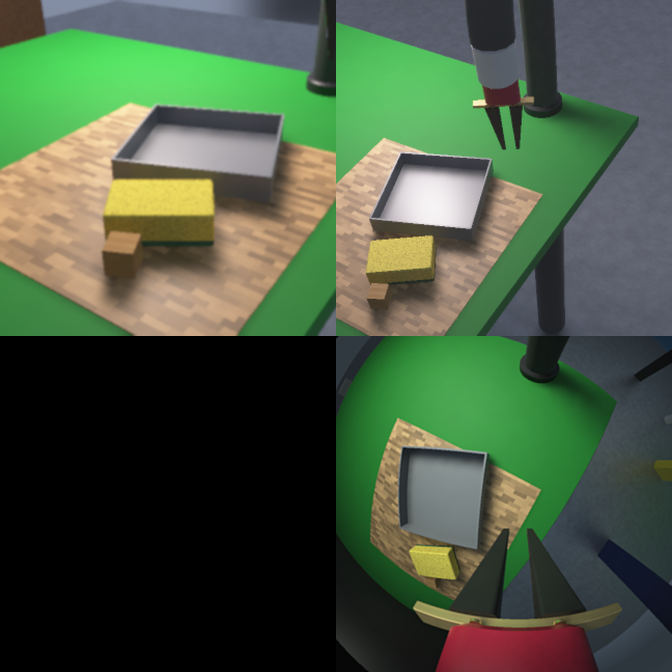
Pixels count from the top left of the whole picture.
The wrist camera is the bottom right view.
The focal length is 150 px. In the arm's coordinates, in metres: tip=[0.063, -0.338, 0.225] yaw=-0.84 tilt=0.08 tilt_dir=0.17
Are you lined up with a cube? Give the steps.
Cube: pixel (433, 581)
Where the gripper would land: (515, 501)
Gap right in the image ≈ -0.210 m
Gap up in the image ≈ -0.208 m
Image right, in the arm's axes = (cos(yaw), sin(yaw)) = (cos(-0.84), sin(-0.84)) = (0.667, -0.745)
Image up, in the arm's axes = (-sin(yaw), cos(yaw)) = (0.745, 0.667)
Move = gap right * image right + gap up * image up = -0.210 * (0.667, -0.745) + (-0.208) * (0.745, 0.667) = (-0.295, 0.018) m
Target = tip + move = (0.063, -0.338) + (-0.295, 0.018) = (-0.232, -0.320) m
Distance to move = sqrt((-0.295)^2 + 0.018^2) = 0.296 m
Lined up (within 0.02 m)? 0.296 >= 0.02, so no
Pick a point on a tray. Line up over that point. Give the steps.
Tray: pixel (442, 493)
Where the gripper would land: (515, 501)
Gap right in the image ≈ -0.153 m
Gap up in the image ≈ 0.015 m
Image right, in the arm's axes = (cos(yaw), sin(yaw)) = (cos(-0.84), sin(-0.84)) = (0.667, -0.745)
Image up, in the arm's axes = (-sin(yaw), cos(yaw)) = (0.745, 0.667)
Move = gap right * image right + gap up * image up = -0.153 * (0.667, -0.745) + 0.015 * (0.745, 0.667) = (-0.091, 0.124) m
Target = tip + move = (0.063, -0.338) + (-0.091, 0.124) = (-0.028, -0.214) m
Distance to move = sqrt((-0.091)^2 + 0.124^2) = 0.154 m
Lined up already (within 0.02 m)? 0.154 >= 0.02, so no
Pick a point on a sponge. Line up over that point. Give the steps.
Sponge: pixel (435, 560)
Where the gripper would land: (515, 501)
Gap right in the image ≈ -0.177 m
Gap up in the image ≈ -0.130 m
Image right, in the arm's axes = (cos(yaw), sin(yaw)) = (cos(-0.84), sin(-0.84)) = (0.667, -0.745)
Image up, in the arm's axes = (-sin(yaw), cos(yaw)) = (0.745, 0.667)
Move = gap right * image right + gap up * image up = -0.177 * (0.667, -0.745) + (-0.130) * (0.745, 0.667) = (-0.215, 0.045) m
Target = tip + move = (0.063, -0.338) + (-0.215, 0.045) = (-0.152, -0.293) m
Distance to move = sqrt((-0.215)^2 + 0.045^2) = 0.220 m
Lined up already (within 0.02 m)? 0.220 >= 0.02, so no
